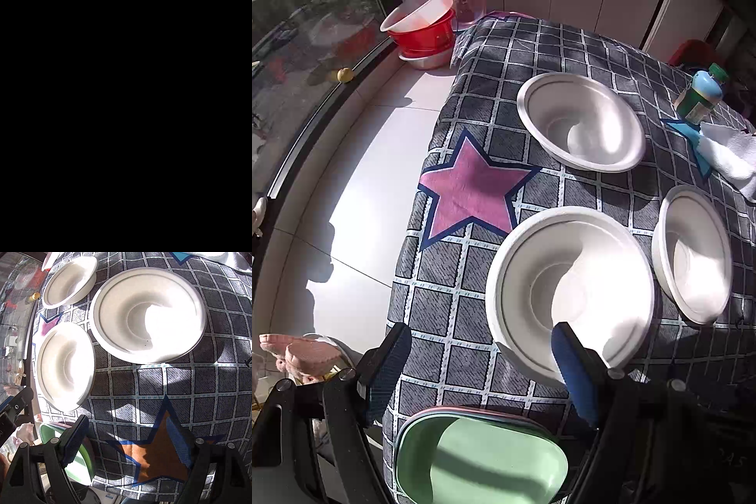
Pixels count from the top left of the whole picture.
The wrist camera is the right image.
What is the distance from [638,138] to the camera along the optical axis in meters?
0.198

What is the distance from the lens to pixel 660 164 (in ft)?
0.737

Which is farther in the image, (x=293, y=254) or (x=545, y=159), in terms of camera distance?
(x=293, y=254)

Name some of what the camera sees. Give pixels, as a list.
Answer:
- green plate (487, 461)
- white cloth (730, 159)
- green bottle (699, 97)

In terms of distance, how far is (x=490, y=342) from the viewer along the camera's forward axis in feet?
0.576

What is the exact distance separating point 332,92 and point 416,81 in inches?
13.86

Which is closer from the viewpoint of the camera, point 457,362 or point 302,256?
point 457,362

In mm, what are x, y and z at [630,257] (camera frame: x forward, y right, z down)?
(171, 101, 4)

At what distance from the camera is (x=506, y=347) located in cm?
15.5

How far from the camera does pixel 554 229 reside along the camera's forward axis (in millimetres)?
177

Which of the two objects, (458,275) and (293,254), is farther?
(293,254)

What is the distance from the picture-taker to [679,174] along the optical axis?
225 millimetres

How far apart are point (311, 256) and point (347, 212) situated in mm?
192

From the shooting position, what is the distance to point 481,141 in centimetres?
21.2

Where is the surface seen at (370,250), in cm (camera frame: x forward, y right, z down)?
(60.8, -38.0, -0.7)

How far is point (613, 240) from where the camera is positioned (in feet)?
0.573

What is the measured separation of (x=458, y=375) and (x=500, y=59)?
1.221 ft

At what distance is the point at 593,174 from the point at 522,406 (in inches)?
8.63
